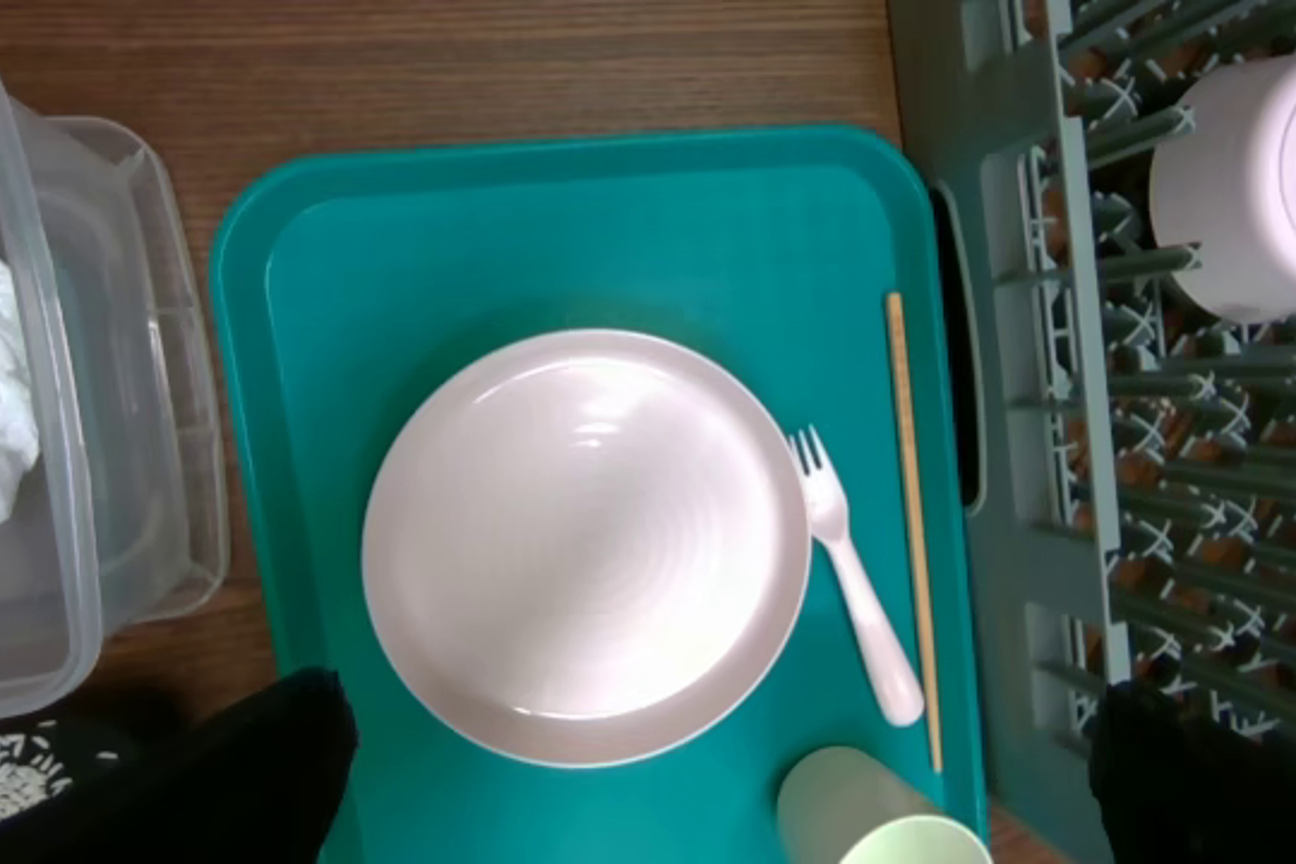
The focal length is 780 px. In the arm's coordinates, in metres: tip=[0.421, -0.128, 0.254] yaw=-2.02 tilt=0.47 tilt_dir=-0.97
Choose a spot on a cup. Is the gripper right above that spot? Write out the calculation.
Cup: pixel (858, 819)
Spot straight below the gripper: (578, 480)
Gap right in the picture ≈ 0.104 m
Gap up in the picture ≈ -0.130 m
Picture right, in the arm's axes = (cos(yaw), sin(yaw)) = (cos(-2.02), sin(-2.02)) = (-0.434, -0.901)
Picture up, in the arm's axes = (-sin(yaw), cos(yaw)) = (0.901, -0.434)
Move = gap right · picture right + gap up · picture up = 0.104 · (-0.434, -0.901) + (-0.130) · (0.901, -0.434) = (-0.162, -0.037) m
Target = tip + move = (0.421, -0.128) + (-0.162, -0.037) = (0.259, -0.165) m
Distance to move = √((-0.162)² + (-0.037)²) = 0.166 m
Lined up (within 0.02 m)? 0.166 ≥ 0.02, so no
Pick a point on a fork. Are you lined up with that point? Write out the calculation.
Fork: pixel (884, 658)
Spot straight below the gripper: (578, 480)
Gap right in the picture ≈ 0.144 m
Gap up in the picture ≈ -0.088 m
Picture right, in the arm's axes = (cos(yaw), sin(yaw)) = (cos(-2.02), sin(-2.02)) = (-0.434, -0.901)
Picture up, in the arm's axes = (-sin(yaw), cos(yaw)) = (0.901, -0.434)
Move = gap right · picture right + gap up · picture up = 0.144 · (-0.434, -0.901) + (-0.088) · (0.901, -0.434) = (-0.142, -0.092) m
Target = tip + move = (0.421, -0.128) + (-0.142, -0.092) = (0.279, -0.220) m
Distance to move = √((-0.142)² + (-0.092)²) = 0.169 m
Lined up (within 0.02 m)? 0.169 ≥ 0.02, so no
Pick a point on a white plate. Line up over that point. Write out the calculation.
White plate: pixel (591, 543)
Spot straight below the gripper: (578, 480)
Gap right in the picture ≈ 0.006 m
Gap up in the picture ≈ -0.028 m
Picture right, in the arm's axes = (cos(yaw), sin(yaw)) = (cos(-2.02), sin(-2.02)) = (-0.434, -0.901)
Picture up, in the arm's axes = (-sin(yaw), cos(yaw)) = (0.901, -0.434)
Move = gap right · picture right + gap up · picture up = 0.006 · (-0.434, -0.901) + (-0.028) · (0.901, -0.434) = (-0.028, 0.007) m
Target = tip + move = (0.421, -0.128) + (-0.028, 0.007) = (0.393, -0.121) m
Distance to move = √((-0.028)² + 0.007²) = 0.029 m
Lined up before the move (within 0.02 m)? 0.029 ≥ 0.02, so no
